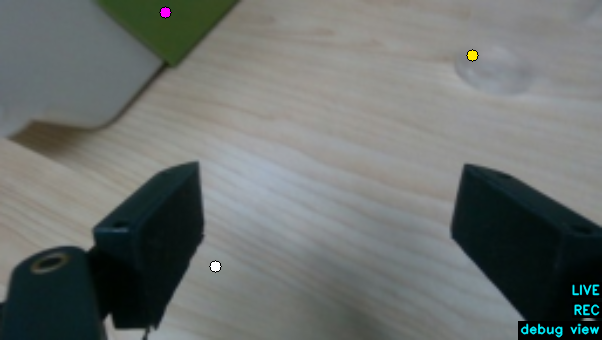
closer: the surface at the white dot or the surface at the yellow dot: The surface at the white dot.
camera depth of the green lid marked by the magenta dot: 7.9 inches.
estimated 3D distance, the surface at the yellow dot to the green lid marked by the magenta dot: 8.1 inches.
